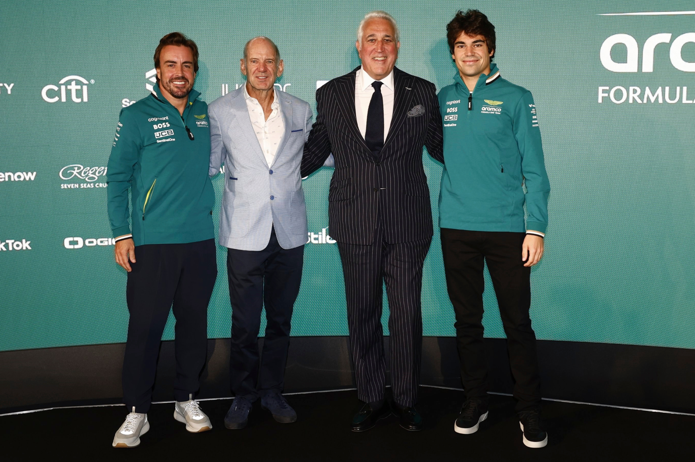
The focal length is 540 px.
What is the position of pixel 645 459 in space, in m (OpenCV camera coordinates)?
(1.35, 1.04, 2.46)

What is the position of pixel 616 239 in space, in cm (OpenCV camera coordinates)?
(158, 5, 320)

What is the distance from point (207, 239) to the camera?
2.72m

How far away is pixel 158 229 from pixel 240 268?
1.41 feet

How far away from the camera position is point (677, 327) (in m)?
3.19

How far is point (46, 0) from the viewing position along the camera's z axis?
3.00 meters

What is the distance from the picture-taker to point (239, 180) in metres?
2.68

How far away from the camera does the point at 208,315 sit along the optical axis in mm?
3320

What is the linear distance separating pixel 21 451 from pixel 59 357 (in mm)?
695

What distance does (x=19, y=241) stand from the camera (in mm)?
3086

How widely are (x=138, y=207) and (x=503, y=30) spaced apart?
88.2 inches

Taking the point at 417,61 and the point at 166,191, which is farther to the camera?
the point at 417,61

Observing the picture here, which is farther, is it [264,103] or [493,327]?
[493,327]

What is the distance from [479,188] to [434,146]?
373 millimetres

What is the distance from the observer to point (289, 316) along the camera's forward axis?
2873 millimetres

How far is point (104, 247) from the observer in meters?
3.17

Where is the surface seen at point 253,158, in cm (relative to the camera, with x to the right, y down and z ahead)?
(-46, -36, 266)

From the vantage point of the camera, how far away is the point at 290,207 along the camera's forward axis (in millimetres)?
2730

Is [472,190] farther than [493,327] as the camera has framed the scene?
No

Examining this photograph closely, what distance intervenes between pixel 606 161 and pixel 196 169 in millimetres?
2302

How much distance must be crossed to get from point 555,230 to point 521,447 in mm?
1291
